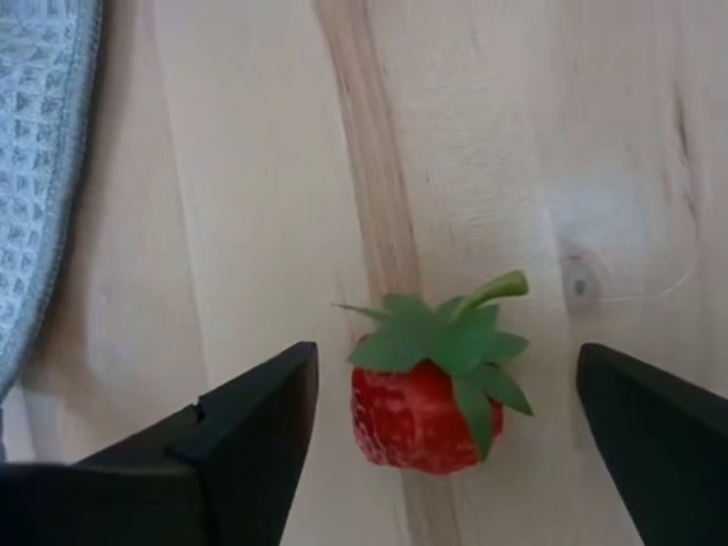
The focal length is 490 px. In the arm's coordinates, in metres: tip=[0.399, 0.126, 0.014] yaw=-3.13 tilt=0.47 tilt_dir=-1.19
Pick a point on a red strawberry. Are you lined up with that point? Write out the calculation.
Red strawberry: pixel (429, 390)
Where the gripper would land: (451, 363)
Gap right in the picture ~ -0.004 m
Gap up in the picture ~ -0.006 m
Picture right, in the arm's axes = (cos(yaw), sin(yaw)) = (cos(-3.13), sin(-3.13)) = (-1.000, -0.012)
Picture up, in the arm's axes = (-sin(yaw), cos(yaw)) = (0.012, -1.000)
Move = gap right * picture right + gap up * picture up = -0.004 * (-1.000, -0.012) + (-0.006) * (0.012, -1.000) = (0.004, 0.006) m
Goal = tip + move = (0.399, 0.126) + (0.004, 0.006) = (0.403, 0.132) m
Length of the move = sqrt(0.004**2 + 0.006**2) = 0.007 m
Lined up (within 0.02 m)? 0.007 < 0.02, so yes
